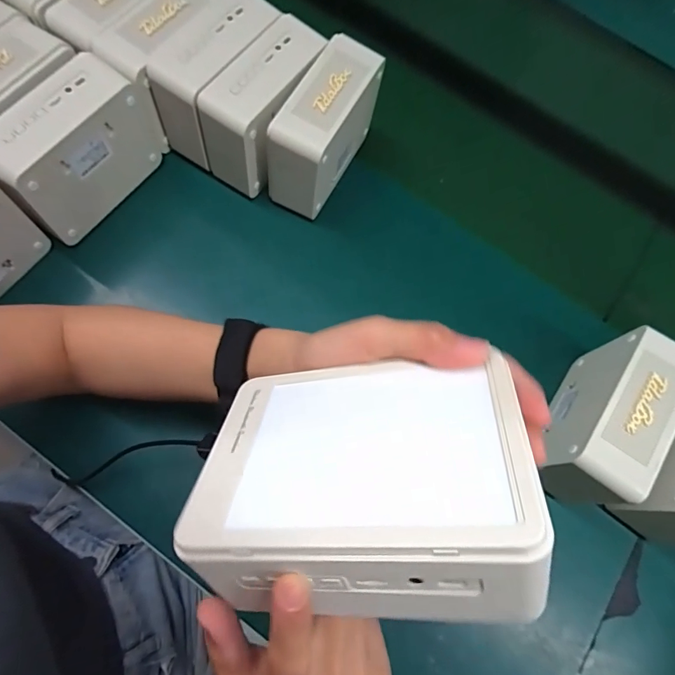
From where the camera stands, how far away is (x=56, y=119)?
36.3 cm

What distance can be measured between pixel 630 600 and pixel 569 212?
17.71 inches

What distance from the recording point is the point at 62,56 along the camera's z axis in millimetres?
389

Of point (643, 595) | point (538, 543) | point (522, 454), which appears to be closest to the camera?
point (538, 543)

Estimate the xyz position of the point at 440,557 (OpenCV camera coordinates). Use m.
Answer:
(0.033, 0.072, 0.139)

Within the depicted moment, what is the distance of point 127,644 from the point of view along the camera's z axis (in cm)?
36.1

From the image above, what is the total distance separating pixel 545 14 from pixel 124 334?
0.713 metres

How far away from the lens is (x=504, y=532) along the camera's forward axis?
136 mm

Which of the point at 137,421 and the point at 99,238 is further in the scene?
the point at 99,238

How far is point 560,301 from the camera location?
0.503m

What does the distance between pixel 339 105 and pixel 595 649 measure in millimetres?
527

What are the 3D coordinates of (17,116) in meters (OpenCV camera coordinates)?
(-0.261, -0.178, 0.357)

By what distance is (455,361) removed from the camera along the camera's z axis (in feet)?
0.673

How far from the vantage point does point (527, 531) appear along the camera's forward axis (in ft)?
0.439

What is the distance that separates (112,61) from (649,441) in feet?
1.777

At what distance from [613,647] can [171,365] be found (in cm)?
43.9

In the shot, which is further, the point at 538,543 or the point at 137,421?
the point at 137,421

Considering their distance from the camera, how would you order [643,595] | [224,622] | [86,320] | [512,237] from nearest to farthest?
[224,622], [86,320], [643,595], [512,237]

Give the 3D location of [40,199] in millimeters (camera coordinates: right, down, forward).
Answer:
(-256, -117, 373)

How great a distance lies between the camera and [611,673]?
360 millimetres

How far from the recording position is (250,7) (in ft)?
1.404

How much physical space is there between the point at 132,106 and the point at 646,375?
494mm

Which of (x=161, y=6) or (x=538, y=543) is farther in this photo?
(x=161, y=6)
